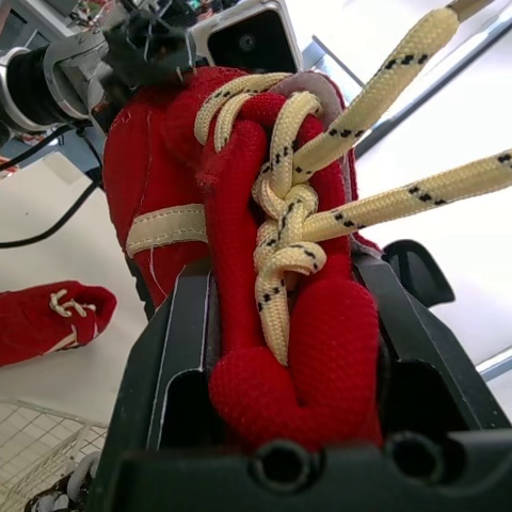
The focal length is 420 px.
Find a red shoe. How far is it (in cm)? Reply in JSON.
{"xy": [9, 328], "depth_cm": 37.6}
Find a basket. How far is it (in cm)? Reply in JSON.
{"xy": [3, 450], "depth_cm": 37.3}
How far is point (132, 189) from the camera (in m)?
0.121
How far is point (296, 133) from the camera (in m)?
0.077
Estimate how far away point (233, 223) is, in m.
0.076
